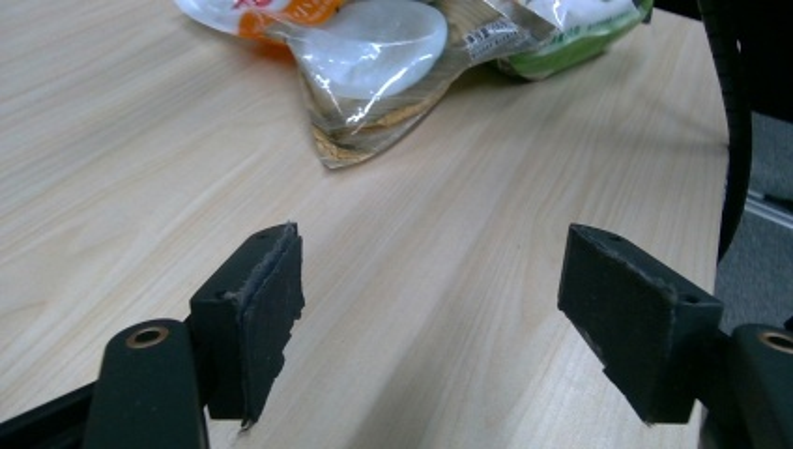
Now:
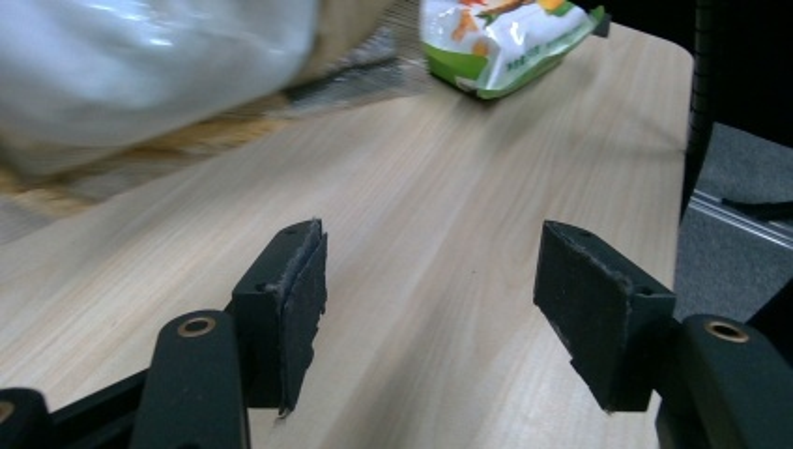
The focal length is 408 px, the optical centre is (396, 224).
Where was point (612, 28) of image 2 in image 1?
[655, 15]
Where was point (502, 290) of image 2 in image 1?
[542, 270]
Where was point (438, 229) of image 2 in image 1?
[479, 210]
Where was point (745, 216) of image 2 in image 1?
[788, 212]
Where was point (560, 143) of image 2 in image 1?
[600, 129]
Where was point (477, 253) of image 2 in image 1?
[518, 234]
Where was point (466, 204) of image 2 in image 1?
[506, 187]
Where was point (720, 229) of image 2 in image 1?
[762, 226]
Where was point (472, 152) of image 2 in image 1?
[512, 137]
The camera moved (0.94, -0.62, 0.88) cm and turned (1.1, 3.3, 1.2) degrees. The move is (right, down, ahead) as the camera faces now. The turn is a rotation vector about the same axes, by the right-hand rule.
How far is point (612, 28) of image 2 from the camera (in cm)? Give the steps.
Same point in image 1: (655, 15)
Lens distortion: small
Corrected for the turn = (655, 15) rotated by (-1.1, -3.3, -1.2) degrees = (617, 27)
Disparity in x = 617 - 612 = 5 px, too small to triangulate
Depth by eye ≈ 35.7 cm
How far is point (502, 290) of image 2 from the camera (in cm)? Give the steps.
Same point in image 1: (542, 270)
Lens distortion: small
Corrected for the turn = (542, 270) rotated by (-1.1, -3.3, -1.2) degrees = (517, 274)
Disparity in y = 274 - 290 = -16 px
Pixels from centre = 274 - 224 = 50 px
Depth = (focal length * move down - pixels from centre * move ahead) / disparity = (408 * (-0.62) - 50 * 0.88) / (-16) = (-252.96 - 44) / (-16) = -296.96 / (-16) = 18.6 cm
